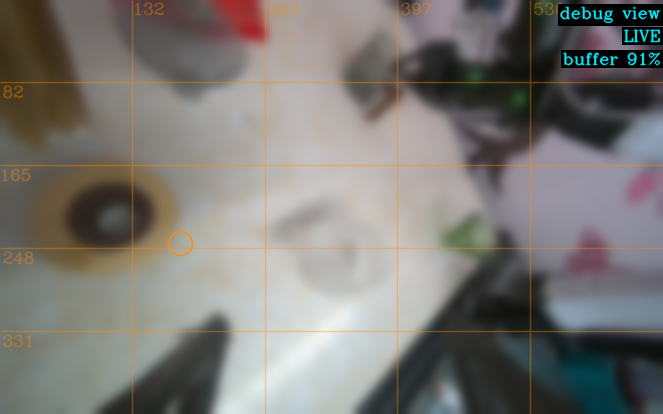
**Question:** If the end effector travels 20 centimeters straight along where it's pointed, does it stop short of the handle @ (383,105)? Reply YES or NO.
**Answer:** YES

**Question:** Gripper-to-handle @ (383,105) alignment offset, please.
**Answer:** right 9.5 centimeters, up 3.7 centimeters

